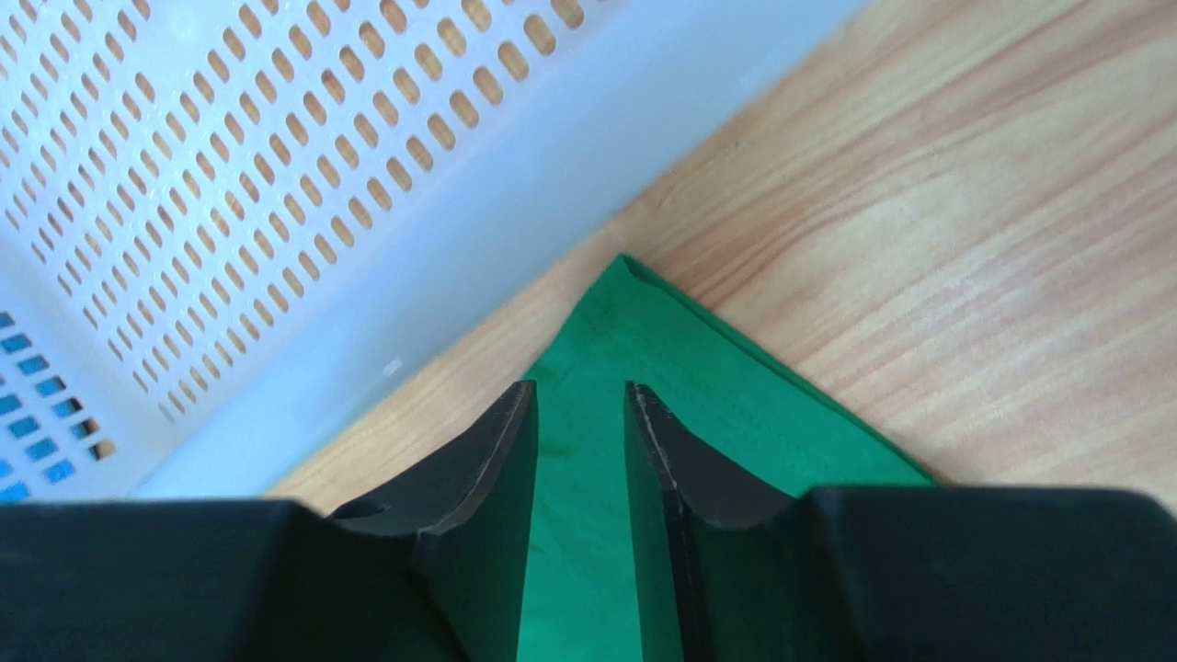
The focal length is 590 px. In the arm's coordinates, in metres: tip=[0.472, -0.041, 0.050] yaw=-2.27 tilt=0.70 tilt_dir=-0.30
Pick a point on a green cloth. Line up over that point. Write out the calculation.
Green cloth: at (644, 336)
Where the gripper would land: (610, 363)
Offset right in the picture: about 0.010 m
Offset up in the picture: about 0.010 m
Picture right, in the arm's axes = (cos(yaw), sin(yaw)) = (cos(-2.27), sin(-2.27)) = (-0.644, -0.765)
Picture up, in the arm's axes = (-sin(yaw), cos(yaw)) = (0.765, -0.644)
Move = offset right * picture right + offset up * picture up = 0.010 * (-0.644, -0.765) + 0.010 * (0.765, -0.644) = (0.001, -0.014) m
Target = tip + move = (0.472, -0.041) + (0.001, -0.014) = (0.473, -0.055) m
Distance to move = sqrt(0.001^2 + (-0.014)^2) = 0.014 m
Lined up before moving (within 0.02 m)? 0.014 < 0.02, so yes
